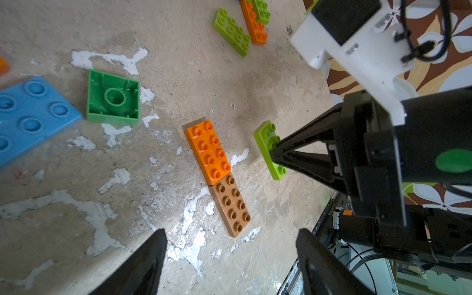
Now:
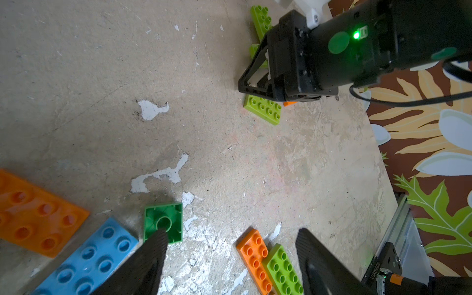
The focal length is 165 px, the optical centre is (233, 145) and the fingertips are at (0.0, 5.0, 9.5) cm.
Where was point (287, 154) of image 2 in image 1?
[255, 88]
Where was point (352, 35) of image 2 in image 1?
out of view
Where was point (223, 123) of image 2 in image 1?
[189, 34]
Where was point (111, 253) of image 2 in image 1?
[41, 114]
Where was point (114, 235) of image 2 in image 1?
[46, 96]
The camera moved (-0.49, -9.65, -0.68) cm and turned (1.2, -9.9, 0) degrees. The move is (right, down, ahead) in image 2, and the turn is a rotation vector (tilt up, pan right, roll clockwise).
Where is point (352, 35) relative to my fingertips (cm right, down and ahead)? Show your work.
In image 1: out of view, so can't triangulate
Estimated depth ≈ 12.8 cm
Right of the camera ≈ 9.2 cm
Down from the camera ≈ -8.0 cm
From the fingertips = (right, down, depth) − fingertips = (9.2, -8.0, 12.8) − (0.0, 5.0, 9.5) = (9.2, -13.0, 3.3) cm
Would the fingertips close on that exact spot? no
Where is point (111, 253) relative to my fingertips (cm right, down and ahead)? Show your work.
In image 1: (41, 114)
Lens distortion: small
Corrected for the turn = (41, 114) rotated by (-1.2, 9.9, 0) degrees = (98, 122)
Parallax in y = 122 − 253 = -131 px
Pixels from centre = 122 − 145 = -23 px
Depth = (focal length × move down − pixels from centre × move ahead) / parallax = (165 × (-9.65) − (-23) × (-0.68)) / (-131) = (-1592.25 − 15.64) / (-131) = -1607.89 / (-131) = 12.3 cm
Right of the camera ≈ -9.1 cm
Down from the camera ≈ 7.6 cm
From the fingertips = (right, down, depth) − fingertips = (-9.1, 7.6, 12.3) − (0.0, 5.0, 9.5) = (-9.1, 2.6, 2.8) cm
Would the fingertips close on that exact spot? no
